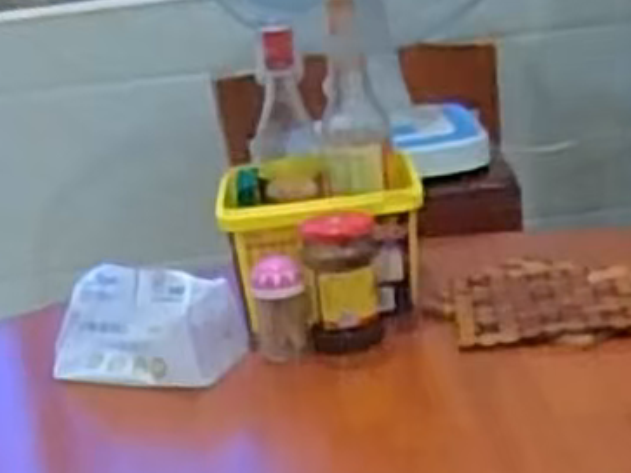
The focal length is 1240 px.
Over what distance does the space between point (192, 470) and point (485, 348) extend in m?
0.295

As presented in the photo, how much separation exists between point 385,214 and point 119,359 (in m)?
0.271

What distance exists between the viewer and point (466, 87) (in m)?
1.875

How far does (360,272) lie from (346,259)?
0.016 meters

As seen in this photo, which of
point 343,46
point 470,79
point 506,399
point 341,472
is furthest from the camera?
point 470,79

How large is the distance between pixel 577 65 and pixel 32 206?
969 millimetres

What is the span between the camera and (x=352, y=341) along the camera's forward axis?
1.110 m

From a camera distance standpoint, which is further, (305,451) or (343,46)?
(343,46)

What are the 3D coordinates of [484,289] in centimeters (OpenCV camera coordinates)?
(15.7, 5.0, 115.5)

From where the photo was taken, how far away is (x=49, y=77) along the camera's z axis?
7.167ft

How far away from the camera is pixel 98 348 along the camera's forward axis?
1094 millimetres

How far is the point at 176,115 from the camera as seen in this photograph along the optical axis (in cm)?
225.1

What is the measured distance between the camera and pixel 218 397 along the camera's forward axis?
103.4 cm

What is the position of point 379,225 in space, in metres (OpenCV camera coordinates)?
(0.058, -0.010, 1.117)

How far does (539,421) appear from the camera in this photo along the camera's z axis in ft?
2.996

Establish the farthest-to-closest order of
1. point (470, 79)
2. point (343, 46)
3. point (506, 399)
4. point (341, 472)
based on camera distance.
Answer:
1. point (470, 79)
2. point (343, 46)
3. point (506, 399)
4. point (341, 472)

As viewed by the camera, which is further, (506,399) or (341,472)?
(506,399)

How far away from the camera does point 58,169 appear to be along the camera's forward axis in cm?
220.8

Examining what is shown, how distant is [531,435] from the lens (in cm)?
88.9

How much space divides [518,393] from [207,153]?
1.369 meters

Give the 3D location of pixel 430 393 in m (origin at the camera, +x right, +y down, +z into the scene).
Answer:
(0.093, 0.127, 0.996)

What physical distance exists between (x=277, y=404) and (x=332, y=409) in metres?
0.050
